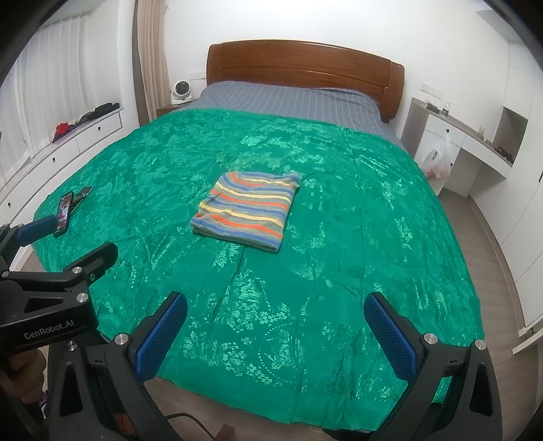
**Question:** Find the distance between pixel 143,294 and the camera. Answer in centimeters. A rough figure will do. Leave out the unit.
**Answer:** 31

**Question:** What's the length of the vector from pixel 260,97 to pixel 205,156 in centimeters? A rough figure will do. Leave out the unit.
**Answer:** 100

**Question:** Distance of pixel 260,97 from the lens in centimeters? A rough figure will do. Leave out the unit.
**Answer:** 131

